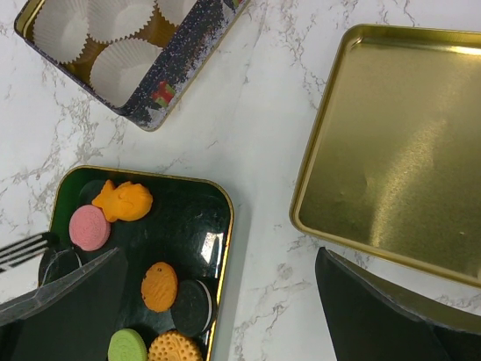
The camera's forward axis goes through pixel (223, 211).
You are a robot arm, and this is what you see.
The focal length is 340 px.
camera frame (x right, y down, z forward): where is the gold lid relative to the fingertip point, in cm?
14.3, -6.8, 10.9
